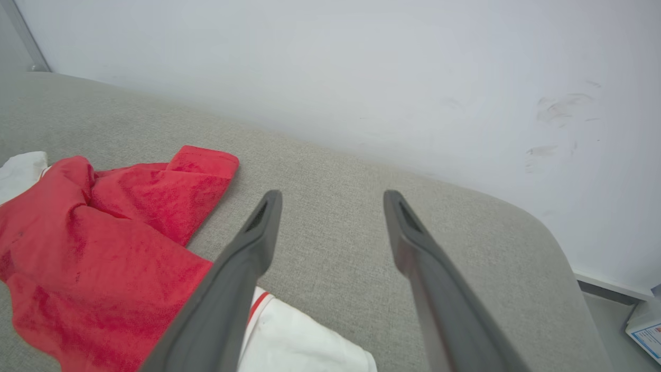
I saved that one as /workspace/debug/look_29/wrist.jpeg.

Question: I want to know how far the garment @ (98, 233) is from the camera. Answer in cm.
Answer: About 20.9 centimetres

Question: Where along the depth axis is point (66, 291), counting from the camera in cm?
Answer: About 18.3 centimetres

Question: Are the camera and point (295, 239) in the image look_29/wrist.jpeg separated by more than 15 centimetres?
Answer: Yes

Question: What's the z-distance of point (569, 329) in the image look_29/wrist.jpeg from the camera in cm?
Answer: About 27.4 centimetres

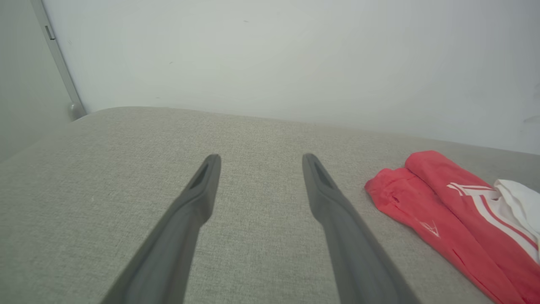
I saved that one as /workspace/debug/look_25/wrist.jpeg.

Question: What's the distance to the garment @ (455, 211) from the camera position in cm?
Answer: About 21.8 centimetres

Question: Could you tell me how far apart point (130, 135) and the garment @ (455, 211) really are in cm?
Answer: About 44.9 centimetres

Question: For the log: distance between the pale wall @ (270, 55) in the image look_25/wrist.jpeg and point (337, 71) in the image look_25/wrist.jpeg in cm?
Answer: About 18.5 centimetres

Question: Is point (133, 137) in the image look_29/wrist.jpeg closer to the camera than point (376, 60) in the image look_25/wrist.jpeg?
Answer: Yes

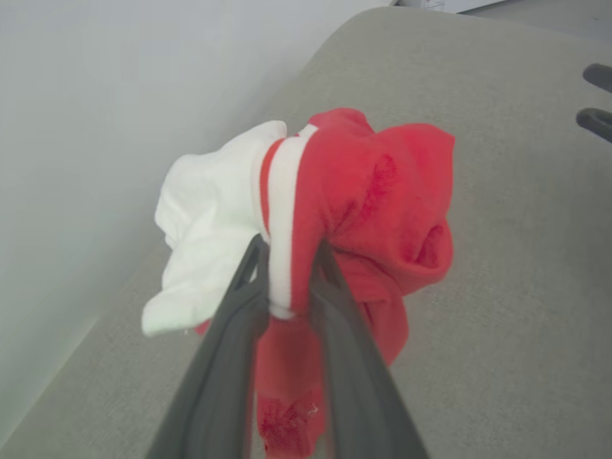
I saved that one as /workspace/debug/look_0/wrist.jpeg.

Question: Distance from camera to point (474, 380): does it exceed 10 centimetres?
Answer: Yes

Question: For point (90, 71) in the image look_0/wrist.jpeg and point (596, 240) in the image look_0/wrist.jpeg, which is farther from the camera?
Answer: Point (90, 71) in the image look_0/wrist.jpeg

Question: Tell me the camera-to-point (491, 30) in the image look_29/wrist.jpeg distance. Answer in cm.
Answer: About 42.1 centimetres

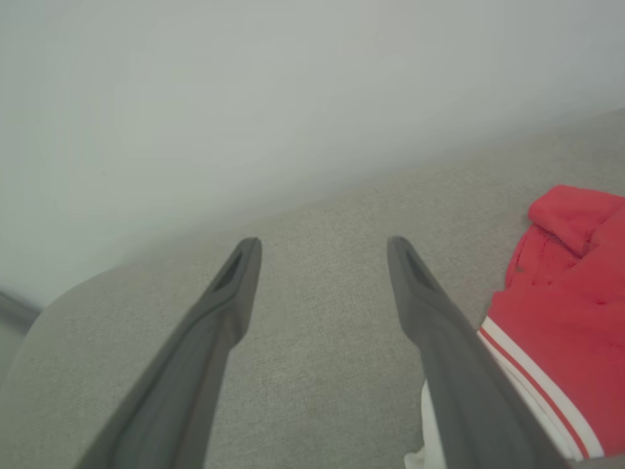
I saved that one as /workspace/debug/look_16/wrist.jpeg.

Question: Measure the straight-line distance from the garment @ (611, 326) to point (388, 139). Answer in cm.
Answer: About 45.7 centimetres

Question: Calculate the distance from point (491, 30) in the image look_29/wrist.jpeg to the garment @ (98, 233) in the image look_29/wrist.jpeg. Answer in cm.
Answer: About 59.4 centimetres

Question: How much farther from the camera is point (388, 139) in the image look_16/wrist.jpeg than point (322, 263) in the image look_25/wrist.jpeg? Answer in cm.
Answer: 40.5 centimetres

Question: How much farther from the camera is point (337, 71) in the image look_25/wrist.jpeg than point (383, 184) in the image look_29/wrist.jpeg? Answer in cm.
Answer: 16.6 centimetres

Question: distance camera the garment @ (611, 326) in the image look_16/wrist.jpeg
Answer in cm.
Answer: About 20.7 centimetres

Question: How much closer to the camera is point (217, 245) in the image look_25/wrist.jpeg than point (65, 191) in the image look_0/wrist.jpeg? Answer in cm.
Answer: 20.1 centimetres

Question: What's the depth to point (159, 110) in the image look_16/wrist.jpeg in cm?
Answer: About 48.6 centimetres

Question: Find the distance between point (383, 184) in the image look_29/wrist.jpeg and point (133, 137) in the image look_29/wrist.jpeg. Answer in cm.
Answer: About 38.3 centimetres

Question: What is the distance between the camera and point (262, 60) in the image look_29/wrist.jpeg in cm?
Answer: About 56.8 centimetres

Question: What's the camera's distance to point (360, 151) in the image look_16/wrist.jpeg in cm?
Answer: About 59.5 centimetres

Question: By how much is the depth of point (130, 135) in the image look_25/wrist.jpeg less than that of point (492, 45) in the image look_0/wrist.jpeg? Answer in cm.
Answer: 13.1 centimetres

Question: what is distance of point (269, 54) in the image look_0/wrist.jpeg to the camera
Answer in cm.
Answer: About 54.0 centimetres

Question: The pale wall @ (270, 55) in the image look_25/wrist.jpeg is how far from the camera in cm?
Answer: About 54.9 centimetres

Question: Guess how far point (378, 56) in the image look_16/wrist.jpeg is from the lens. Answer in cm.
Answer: About 48.2 centimetres

